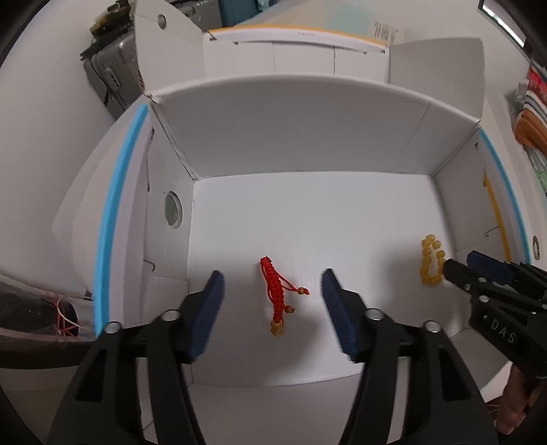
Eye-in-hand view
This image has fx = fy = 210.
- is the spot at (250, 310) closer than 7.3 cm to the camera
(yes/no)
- No
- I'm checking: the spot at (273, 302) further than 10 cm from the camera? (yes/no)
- Yes
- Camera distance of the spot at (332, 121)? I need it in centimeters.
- I'd say 16.1 cm.
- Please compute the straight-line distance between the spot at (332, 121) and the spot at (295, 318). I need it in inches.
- They're about 7.0 in apart.
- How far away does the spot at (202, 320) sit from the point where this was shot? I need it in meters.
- Maybe 0.078 m.
